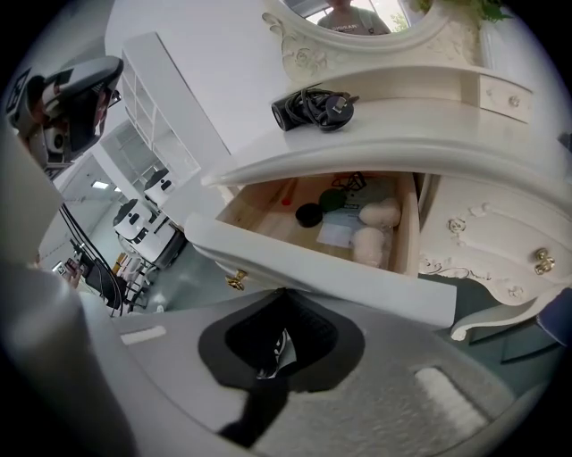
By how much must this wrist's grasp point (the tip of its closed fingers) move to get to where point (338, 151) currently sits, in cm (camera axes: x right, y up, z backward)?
(5.7, 12.3, -0.8)

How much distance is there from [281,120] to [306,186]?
16.0cm

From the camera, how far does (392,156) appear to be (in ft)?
0.290

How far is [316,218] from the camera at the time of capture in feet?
0.749

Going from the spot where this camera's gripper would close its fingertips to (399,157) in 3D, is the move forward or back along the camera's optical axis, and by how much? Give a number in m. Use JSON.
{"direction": "back", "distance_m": 0.021}

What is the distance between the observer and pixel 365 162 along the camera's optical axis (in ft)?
0.350

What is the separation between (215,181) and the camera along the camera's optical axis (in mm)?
266

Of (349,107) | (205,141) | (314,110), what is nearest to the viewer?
(349,107)

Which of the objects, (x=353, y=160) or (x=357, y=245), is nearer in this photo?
(x=353, y=160)

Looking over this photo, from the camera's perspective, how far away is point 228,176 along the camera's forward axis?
0.743 feet

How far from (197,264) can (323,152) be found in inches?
74.45

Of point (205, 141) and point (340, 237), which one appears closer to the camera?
point (340, 237)

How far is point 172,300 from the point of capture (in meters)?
1.266

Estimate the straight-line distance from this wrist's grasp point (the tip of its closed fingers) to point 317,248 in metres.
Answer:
0.120

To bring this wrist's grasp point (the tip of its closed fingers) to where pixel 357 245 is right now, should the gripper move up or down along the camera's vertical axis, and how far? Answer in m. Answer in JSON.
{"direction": "up", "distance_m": 0.028}

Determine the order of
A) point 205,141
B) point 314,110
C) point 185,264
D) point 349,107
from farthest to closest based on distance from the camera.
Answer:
point 185,264, point 205,141, point 314,110, point 349,107

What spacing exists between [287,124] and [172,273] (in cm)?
231.1

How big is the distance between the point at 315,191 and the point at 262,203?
129 millimetres

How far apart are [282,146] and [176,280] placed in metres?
2.123

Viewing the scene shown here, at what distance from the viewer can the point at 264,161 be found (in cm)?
17.0

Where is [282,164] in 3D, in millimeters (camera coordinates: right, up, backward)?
(-4, 73, -154)

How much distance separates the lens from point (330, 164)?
12.6 cm

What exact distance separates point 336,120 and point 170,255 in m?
2.422

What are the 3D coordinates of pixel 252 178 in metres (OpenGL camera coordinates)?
(-0.052, 0.072, -0.199)

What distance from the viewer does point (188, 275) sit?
4.717 ft

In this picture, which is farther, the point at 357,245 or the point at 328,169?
the point at 357,245

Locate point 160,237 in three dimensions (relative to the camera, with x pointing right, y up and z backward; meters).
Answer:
(-1.808, -0.180, -1.534)
